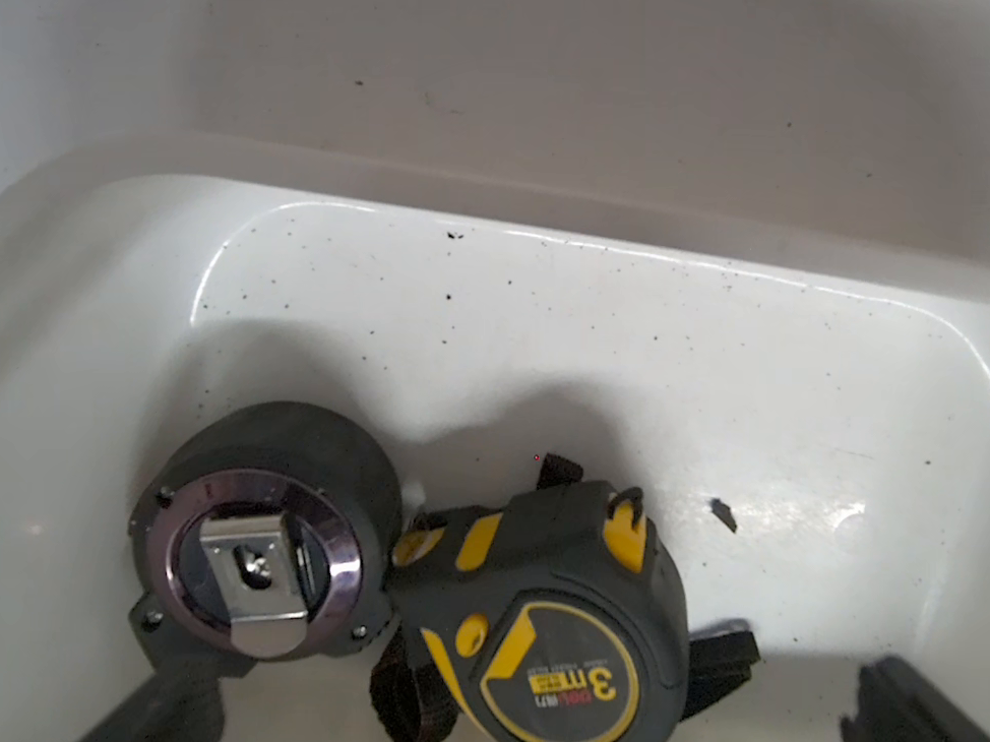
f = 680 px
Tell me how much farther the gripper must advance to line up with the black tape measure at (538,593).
4.2 centimetres.
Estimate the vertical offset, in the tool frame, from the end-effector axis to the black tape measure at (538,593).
Down: 3.1 centimetres.
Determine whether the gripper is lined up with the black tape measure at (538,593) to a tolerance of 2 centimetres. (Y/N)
N.
